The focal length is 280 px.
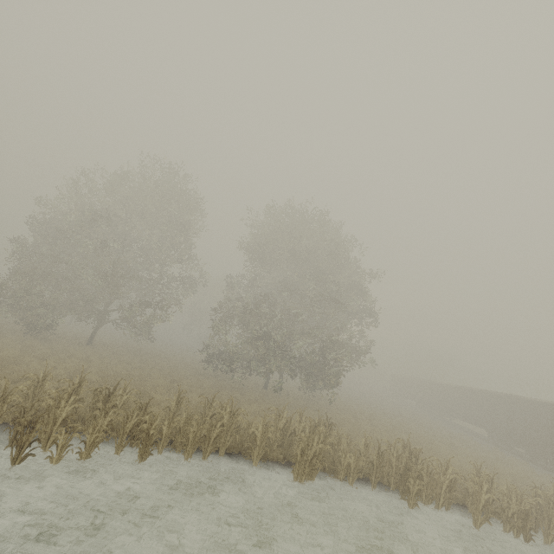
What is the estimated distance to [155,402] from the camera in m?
12.9

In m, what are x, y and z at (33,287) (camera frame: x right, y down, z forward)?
(-18.76, 0.83, 21.33)

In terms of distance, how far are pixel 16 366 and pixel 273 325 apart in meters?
17.4

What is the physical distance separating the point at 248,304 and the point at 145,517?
59.7 ft

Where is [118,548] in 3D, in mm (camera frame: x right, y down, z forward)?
(-3212, 5488, 5602)

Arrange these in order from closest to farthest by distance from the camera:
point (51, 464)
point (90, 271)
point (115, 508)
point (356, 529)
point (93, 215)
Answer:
point (115, 508) → point (51, 464) → point (356, 529) → point (93, 215) → point (90, 271)

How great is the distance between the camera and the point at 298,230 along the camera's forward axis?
86.2ft

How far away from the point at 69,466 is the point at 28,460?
3.25ft

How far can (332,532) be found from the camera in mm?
7914

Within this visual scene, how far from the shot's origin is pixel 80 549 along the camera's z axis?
536cm

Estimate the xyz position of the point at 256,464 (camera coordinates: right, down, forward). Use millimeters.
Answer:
(-757, 6972, 10305)

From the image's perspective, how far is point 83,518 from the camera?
6.05 meters

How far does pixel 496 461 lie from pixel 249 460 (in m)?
20.7

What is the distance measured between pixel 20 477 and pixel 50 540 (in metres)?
2.29

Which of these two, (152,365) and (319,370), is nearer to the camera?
(319,370)

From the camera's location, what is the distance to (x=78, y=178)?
76.2ft

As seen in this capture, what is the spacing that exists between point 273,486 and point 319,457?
6.71 feet

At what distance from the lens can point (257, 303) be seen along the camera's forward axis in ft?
76.7

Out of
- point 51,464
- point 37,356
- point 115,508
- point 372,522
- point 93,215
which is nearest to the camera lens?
point 115,508

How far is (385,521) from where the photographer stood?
916 cm

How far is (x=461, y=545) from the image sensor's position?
8.91 metres

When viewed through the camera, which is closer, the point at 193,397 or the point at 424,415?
the point at 193,397

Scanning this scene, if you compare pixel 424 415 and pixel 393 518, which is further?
pixel 424 415
